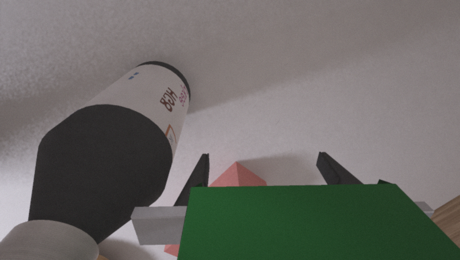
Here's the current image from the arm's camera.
Question: How much should the claw move across and up or down to aim at the spot at x=115, y=22 (cm)? Digits only. Positive means right and up.
Answer: [-11.9, 7.1]

Question: Which way should I jog the tool to line it up with the bottle, left or right?
Answer: left

Question: Sideways, where's the spot at x=16, y=108 compared to the fingertips (cm)? Digits only. Use signs: + is right.
Answer: -23.8

Question: what is distance of the bottle to the camera
Report lengths in cm. Digits only.
Answer: 9.1

Question: Work out how the tool tip must move in its own frame to touch the spot at x=333, y=30. Report lengths in cm. Digits only. Use signs: + is right and up and forward.
Answer: [7.8, 6.4, 11.1]

Question: What is the projected distance from the fingertips to the spot at x=115, y=22 along the approach direction (cm)? Digits only.
Answer: 10.6

Question: How far must I push the gripper forward so the fingertips line up with the spot at x=16, y=108 (cm)? Digits only.
Answer: 10.3

